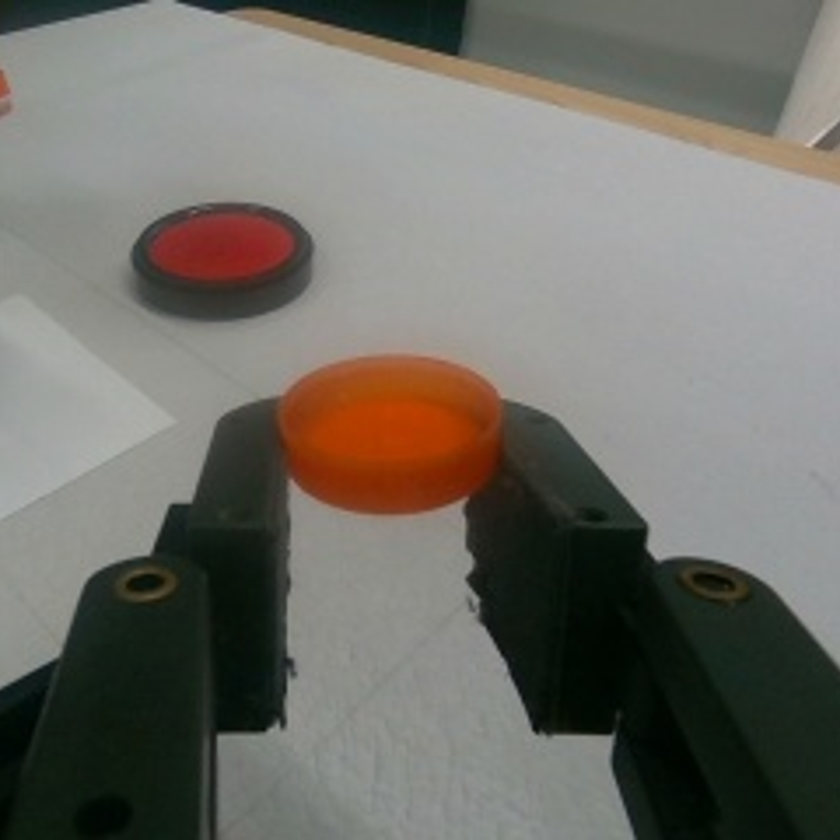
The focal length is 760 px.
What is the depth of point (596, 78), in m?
1.617
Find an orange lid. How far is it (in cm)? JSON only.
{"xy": [390, 418], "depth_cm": 10.8}
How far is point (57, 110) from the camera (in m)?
0.437
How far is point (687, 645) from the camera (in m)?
0.063
